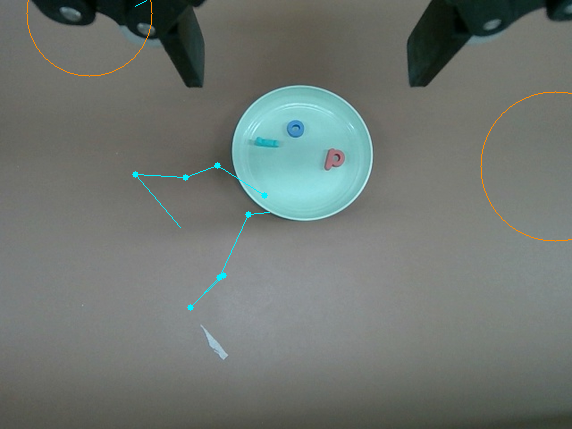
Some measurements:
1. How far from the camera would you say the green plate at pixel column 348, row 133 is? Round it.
~51 cm
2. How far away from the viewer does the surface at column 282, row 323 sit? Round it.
~47 cm
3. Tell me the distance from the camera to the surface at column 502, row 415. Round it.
~47 cm
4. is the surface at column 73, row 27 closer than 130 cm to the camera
Yep
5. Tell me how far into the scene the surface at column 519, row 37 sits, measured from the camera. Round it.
~56 cm
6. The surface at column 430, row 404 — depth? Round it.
~46 cm
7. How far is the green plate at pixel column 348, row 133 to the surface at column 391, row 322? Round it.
~27 cm
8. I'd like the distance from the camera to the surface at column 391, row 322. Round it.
~48 cm
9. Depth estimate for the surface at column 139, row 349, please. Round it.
~45 cm
